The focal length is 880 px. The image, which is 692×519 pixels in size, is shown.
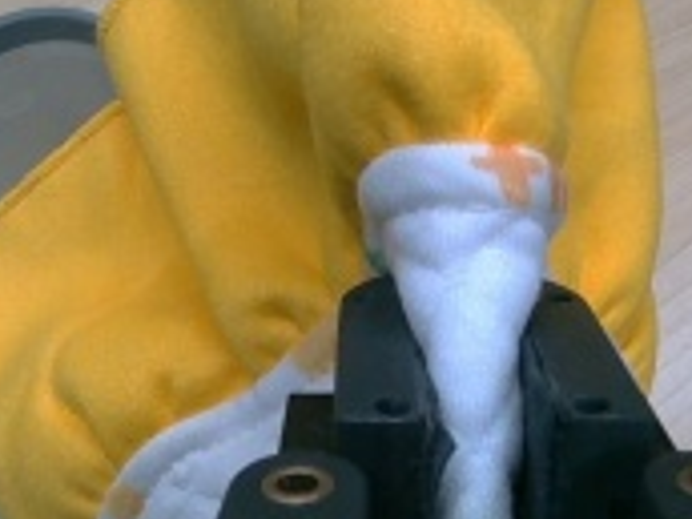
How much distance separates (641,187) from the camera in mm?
145

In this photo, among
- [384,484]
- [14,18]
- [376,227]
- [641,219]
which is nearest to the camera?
[384,484]

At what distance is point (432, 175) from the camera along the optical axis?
9.4cm

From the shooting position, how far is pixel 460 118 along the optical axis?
96 mm

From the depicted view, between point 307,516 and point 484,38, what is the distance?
0.180 ft

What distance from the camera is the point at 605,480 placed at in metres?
0.077

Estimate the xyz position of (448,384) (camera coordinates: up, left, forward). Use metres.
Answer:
(-0.013, -0.011, 0.090)

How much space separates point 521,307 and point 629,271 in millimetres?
55

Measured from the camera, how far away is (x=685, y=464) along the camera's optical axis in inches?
2.87

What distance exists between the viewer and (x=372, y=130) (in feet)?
0.328

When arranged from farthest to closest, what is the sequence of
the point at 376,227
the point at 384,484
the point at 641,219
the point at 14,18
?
the point at 14,18
the point at 641,219
the point at 376,227
the point at 384,484

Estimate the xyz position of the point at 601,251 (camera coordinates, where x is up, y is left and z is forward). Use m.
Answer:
(0.001, -0.041, 0.140)

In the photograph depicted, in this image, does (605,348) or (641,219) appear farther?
(641,219)

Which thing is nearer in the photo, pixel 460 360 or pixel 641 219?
pixel 460 360

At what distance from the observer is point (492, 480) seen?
87mm

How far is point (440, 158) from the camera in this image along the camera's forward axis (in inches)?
3.69

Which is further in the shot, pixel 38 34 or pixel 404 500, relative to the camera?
pixel 38 34

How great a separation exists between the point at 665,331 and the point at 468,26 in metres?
0.251

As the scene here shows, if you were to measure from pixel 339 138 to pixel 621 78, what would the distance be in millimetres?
62

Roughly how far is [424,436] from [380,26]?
4.4 cm

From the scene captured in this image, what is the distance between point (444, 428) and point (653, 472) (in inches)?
0.90

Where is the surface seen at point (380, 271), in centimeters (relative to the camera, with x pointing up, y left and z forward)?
(-0.2, -0.4, 11.0)

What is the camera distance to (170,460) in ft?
0.414
